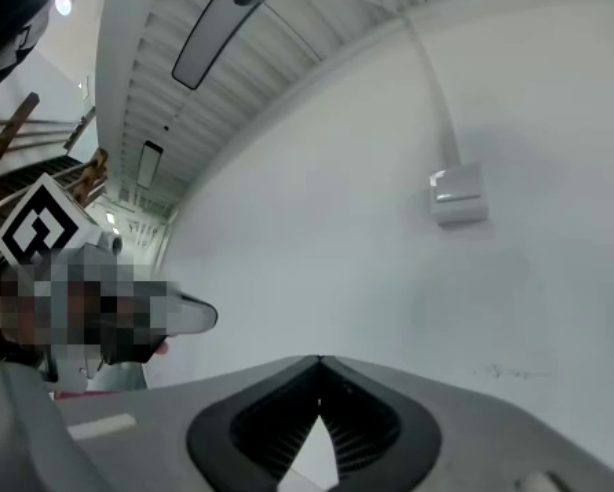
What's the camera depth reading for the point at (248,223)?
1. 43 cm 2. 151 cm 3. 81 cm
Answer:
3
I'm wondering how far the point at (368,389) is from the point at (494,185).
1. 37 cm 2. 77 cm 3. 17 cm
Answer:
1
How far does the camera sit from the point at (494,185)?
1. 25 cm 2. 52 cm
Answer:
1
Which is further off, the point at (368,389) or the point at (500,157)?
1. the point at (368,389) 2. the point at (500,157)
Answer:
2
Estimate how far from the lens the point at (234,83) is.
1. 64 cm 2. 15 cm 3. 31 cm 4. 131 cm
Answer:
4
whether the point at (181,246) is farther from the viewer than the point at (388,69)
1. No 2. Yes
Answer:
2
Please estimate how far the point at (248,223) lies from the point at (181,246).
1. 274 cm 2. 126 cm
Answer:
2
